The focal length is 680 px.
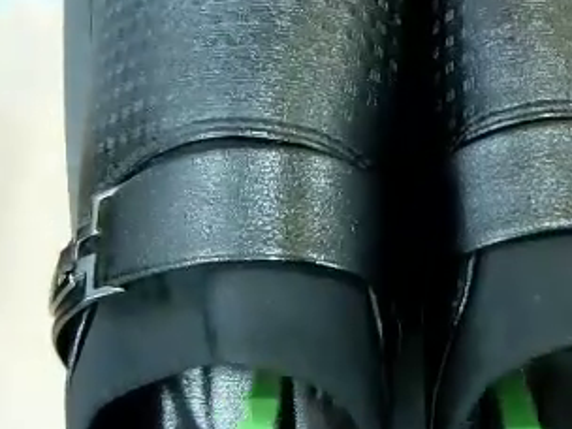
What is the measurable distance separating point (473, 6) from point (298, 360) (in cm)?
7.6

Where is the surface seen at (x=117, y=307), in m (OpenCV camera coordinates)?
(-0.031, 0.017, 0.121)

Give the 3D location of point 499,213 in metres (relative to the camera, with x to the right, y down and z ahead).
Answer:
(0.035, 0.000, 0.110)

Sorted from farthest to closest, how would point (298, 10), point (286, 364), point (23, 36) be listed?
point (23, 36) > point (298, 10) > point (286, 364)

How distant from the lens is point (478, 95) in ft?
0.40

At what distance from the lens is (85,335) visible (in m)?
0.13

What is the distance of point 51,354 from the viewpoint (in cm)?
30.5

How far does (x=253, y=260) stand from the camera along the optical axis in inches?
4.34

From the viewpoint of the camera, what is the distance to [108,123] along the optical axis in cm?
13.6

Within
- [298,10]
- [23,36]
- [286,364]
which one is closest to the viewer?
[286,364]

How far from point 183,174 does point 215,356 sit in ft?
0.11

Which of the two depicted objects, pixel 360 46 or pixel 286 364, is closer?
pixel 286 364

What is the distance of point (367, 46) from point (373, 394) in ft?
0.21

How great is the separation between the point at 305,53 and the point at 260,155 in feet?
0.07

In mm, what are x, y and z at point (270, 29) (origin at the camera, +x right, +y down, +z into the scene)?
(-3, -34, 125)

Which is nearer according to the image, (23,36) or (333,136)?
(333,136)

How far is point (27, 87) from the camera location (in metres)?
0.32

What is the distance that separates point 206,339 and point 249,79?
0.05 meters

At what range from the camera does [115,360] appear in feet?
0.39

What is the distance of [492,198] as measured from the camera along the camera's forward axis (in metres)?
0.11

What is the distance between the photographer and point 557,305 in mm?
99

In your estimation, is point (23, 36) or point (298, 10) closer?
point (298, 10)

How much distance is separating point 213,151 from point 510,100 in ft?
0.18
